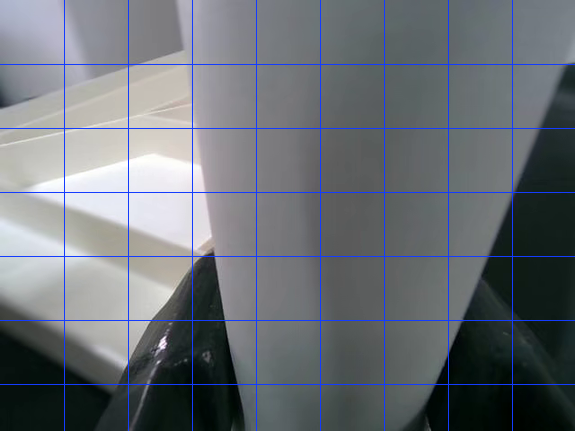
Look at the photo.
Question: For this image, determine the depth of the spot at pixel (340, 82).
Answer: 4.5cm

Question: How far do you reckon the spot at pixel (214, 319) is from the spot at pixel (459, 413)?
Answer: 4.2cm

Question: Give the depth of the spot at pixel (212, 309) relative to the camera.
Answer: 6.2cm

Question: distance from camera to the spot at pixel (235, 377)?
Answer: 6.2cm

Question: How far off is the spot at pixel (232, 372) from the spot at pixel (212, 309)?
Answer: 1.1cm

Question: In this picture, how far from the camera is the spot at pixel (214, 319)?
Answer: 6.0cm

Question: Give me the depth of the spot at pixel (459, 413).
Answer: 5.8cm

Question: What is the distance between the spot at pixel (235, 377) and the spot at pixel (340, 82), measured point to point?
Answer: 5.0cm

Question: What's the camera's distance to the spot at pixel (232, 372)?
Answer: 6.1cm

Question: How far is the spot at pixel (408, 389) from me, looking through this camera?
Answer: 5.7cm

